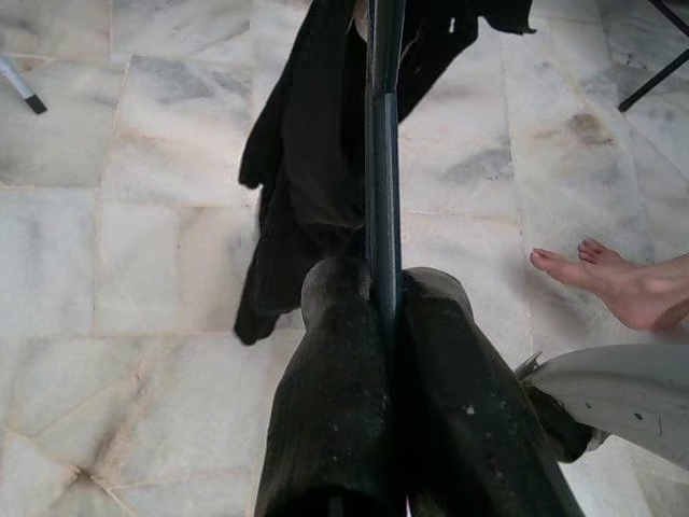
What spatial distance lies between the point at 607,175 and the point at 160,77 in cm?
103.0

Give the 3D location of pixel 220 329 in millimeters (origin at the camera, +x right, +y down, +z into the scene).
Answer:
(-224, 124, 769)

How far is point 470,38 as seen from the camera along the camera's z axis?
9.46 inches

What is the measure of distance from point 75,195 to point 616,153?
1.189 metres

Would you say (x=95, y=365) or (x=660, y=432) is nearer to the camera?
(x=660, y=432)

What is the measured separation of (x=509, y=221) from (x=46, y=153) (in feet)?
3.071

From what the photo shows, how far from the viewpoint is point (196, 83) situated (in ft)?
3.047

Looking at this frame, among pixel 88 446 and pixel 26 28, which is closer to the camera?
pixel 88 446

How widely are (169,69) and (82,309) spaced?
0.531 metres

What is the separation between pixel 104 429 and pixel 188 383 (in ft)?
0.461

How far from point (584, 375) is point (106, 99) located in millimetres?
963

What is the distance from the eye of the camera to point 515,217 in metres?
0.937

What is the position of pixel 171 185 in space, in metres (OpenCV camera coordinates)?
(-0.340, -0.141, 0.844)

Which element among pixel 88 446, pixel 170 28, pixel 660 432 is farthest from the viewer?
pixel 170 28

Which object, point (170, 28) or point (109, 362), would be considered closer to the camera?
point (109, 362)

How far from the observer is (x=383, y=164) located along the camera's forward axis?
8.4 centimetres

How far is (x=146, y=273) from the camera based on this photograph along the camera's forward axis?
0.782 metres

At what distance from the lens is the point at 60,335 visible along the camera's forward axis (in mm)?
728

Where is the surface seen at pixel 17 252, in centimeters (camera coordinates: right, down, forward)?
(-57.7, -1.1, 76.3)

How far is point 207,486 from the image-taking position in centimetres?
68.9

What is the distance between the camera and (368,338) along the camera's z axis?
65 mm

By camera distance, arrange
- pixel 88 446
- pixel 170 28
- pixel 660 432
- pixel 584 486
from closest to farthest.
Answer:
pixel 660 432, pixel 88 446, pixel 584 486, pixel 170 28

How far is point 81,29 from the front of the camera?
934 mm
